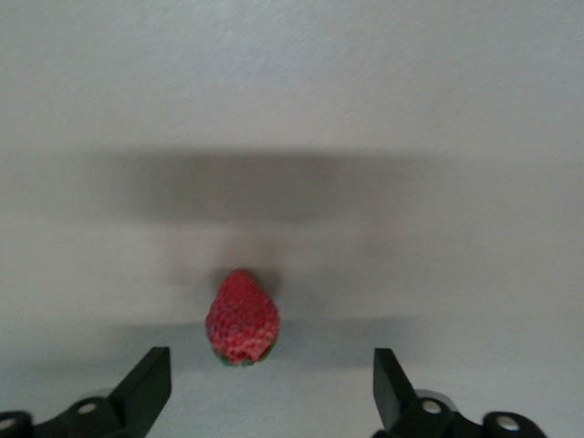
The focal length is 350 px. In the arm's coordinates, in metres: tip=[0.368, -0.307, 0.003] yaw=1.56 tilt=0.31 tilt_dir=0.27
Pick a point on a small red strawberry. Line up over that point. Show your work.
Small red strawberry: pixel (242, 323)
Spot straight below the gripper: (272, 346)
Gap right in the picture ≈ -0.010 m
Gap up in the picture ≈ 0.035 m
Picture right, in the arm's axes = (cos(yaw), sin(yaw)) = (cos(1.56), sin(1.56)) = (0.011, 1.000)
Picture up, in the arm's axes = (-sin(yaw), cos(yaw)) = (-1.000, 0.011)
Move = gap right × picture right + gap up × picture up = -0.010 × (0.011, 1.000) + 0.035 × (-1.000, 0.011) = (-0.035, -0.010) m
Goal = tip + move = (0.368, -0.307) + (-0.035, -0.010) = (0.333, -0.317) m
Distance to move = √((-0.035)² + (-0.010)²) = 0.036 m
Lined up before moving (within 0.02 m)? 0.036 ≥ 0.02, so no
